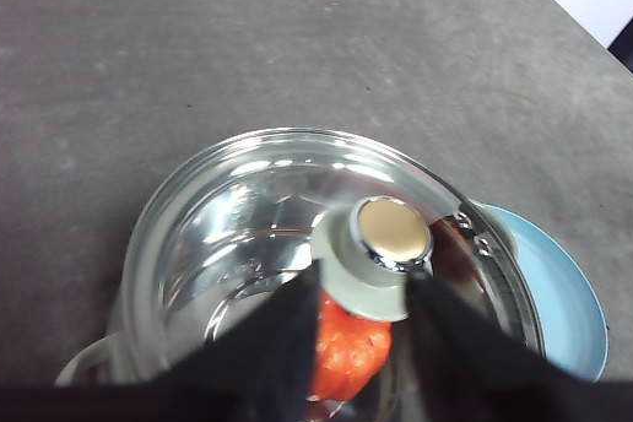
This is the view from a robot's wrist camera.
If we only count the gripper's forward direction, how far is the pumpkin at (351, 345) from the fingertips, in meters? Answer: 0.135 m.
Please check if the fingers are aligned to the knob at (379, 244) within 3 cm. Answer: No.
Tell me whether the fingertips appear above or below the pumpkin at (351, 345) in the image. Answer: Above.
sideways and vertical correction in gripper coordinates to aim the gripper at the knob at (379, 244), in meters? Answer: 0.007 m to the right, 0.057 m down.
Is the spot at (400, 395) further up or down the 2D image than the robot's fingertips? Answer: Down.
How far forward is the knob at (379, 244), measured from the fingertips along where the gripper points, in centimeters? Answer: 11.9 cm.
